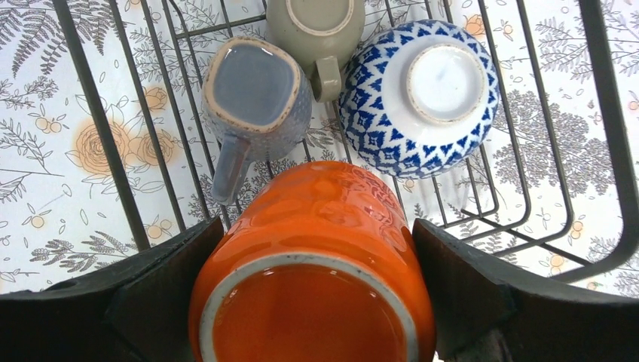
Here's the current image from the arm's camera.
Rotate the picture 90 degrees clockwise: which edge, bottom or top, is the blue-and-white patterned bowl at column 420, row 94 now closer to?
Bottom
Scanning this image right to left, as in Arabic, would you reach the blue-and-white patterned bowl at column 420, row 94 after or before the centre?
Before
